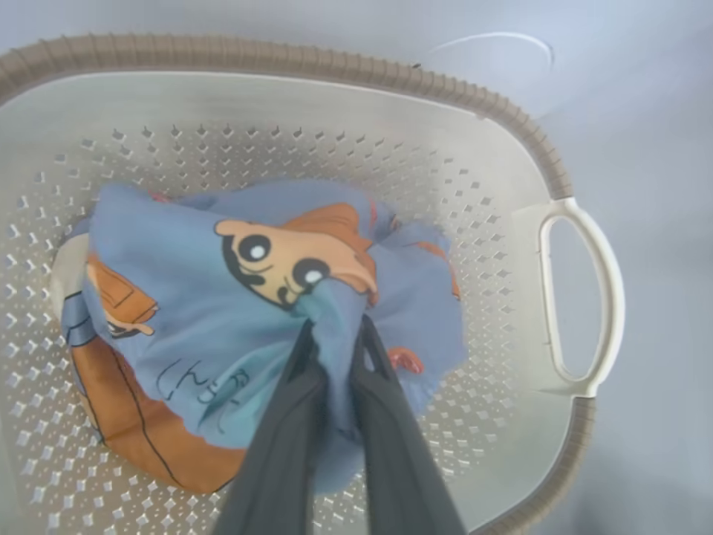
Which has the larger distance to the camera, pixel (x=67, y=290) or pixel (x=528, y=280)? pixel (x=528, y=280)
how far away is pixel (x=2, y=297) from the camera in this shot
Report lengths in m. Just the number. 0.15
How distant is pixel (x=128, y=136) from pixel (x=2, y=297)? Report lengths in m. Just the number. 0.09
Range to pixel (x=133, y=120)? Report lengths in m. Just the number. 0.15
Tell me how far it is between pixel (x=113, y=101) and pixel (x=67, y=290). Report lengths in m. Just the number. 0.09
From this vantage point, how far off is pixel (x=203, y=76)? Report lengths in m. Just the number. 0.14
